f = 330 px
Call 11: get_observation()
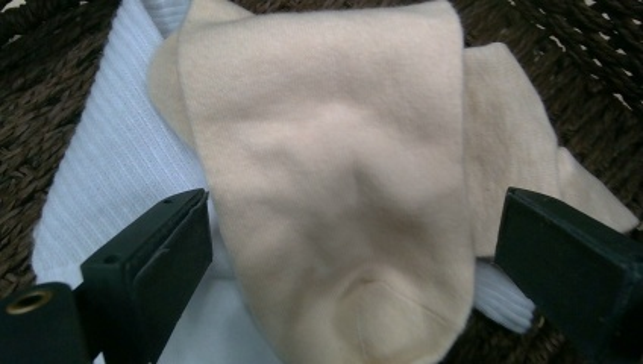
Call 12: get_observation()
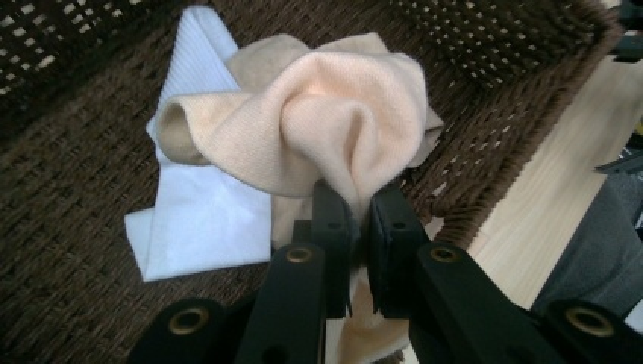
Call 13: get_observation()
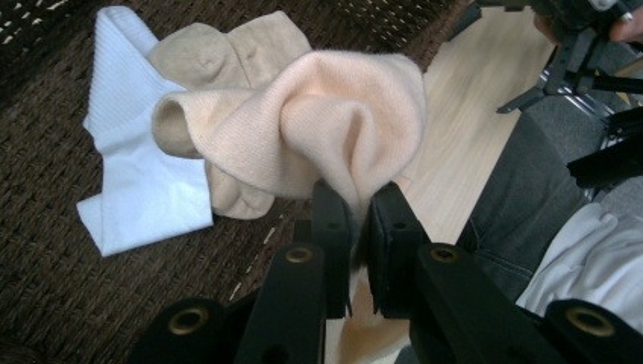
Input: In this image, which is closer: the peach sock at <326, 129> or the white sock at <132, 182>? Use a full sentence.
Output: Weighing the peach sock at <326, 129> against the white sock at <132, 182> for camera distance, the nearer is the peach sock.
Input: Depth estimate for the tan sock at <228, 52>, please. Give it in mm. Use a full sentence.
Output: The camera's distance to the tan sock at <228, 52> comes out to 263 mm.
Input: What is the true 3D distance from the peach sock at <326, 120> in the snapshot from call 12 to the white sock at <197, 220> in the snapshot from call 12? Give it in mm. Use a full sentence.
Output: The distance of the peach sock at <326, 120> in the snapshot from call 12 from the white sock at <197, 220> in the snapshot from call 12 is about 169 mm.
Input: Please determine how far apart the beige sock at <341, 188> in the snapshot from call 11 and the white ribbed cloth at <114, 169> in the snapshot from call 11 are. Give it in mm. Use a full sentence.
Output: Measured point to point, the beige sock at <341, 188> in the snapshot from call 11 and the white ribbed cloth at <114, 169> in the snapshot from call 11 are 71 mm apart.
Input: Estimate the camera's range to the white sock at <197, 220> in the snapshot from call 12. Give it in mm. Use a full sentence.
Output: From the lens, the white sock at <197, 220> in the snapshot from call 12 is about 225 mm away.
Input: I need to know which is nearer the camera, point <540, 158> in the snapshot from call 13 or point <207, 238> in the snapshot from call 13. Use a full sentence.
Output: When point <540, 158> in the snapshot from call 13 and point <207, 238> in the snapshot from call 13 are compared by distance to the camera, the closer is point <207, 238> in the snapshot from call 13.
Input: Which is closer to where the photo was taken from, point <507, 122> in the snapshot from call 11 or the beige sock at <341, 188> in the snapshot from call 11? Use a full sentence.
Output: Comparing how far point <507, 122> in the snapshot from call 11 and the beige sock at <341, 188> in the snapshot from call 11 are from the camera, the nearer is the beige sock at <341, 188> in the snapshot from call 11.
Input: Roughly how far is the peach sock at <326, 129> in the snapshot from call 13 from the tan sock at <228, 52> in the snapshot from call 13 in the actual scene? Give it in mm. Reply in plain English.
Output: Straight-line distance, the peach sock at <326, 129> in the snapshot from call 13 to the tan sock at <228, 52> in the snapshot from call 13: 212 mm.
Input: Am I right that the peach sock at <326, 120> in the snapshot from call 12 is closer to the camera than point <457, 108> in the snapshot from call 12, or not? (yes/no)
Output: Yes
